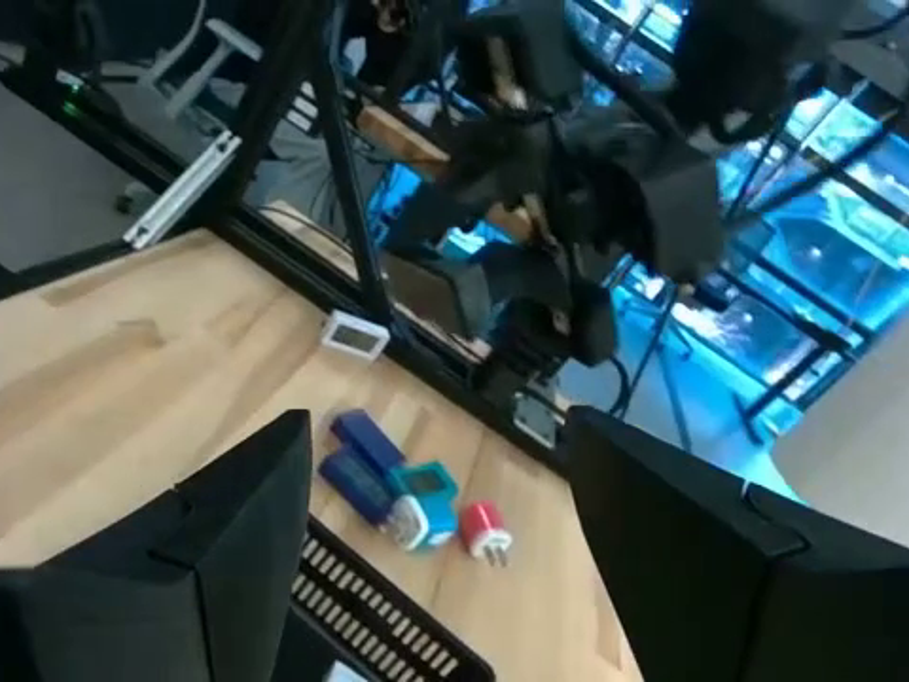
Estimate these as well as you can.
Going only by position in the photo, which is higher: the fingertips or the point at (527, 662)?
The fingertips.
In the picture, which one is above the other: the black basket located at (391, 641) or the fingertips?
The fingertips.
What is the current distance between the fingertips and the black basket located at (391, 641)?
Approximately 29.2 centimeters.
